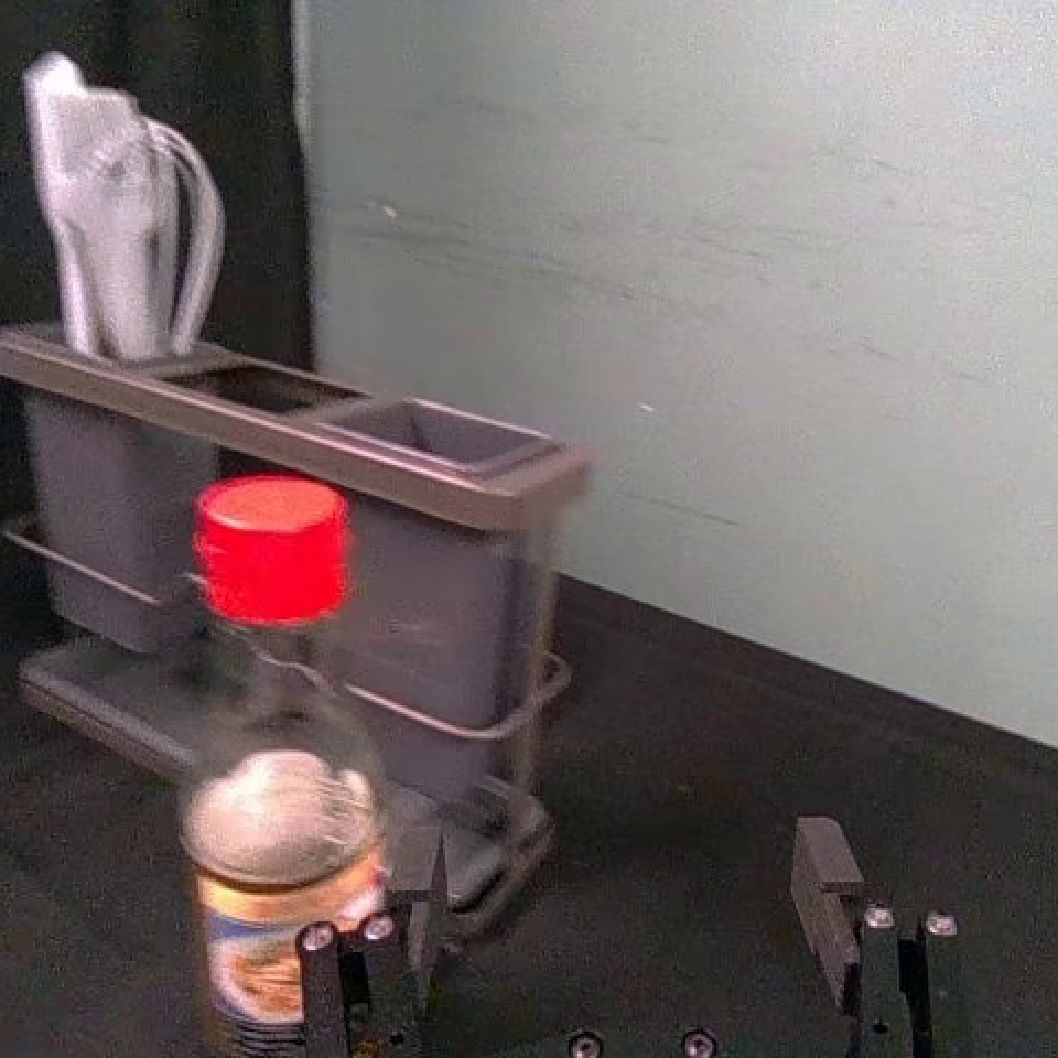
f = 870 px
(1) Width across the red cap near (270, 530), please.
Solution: Roughly 1.2 inches
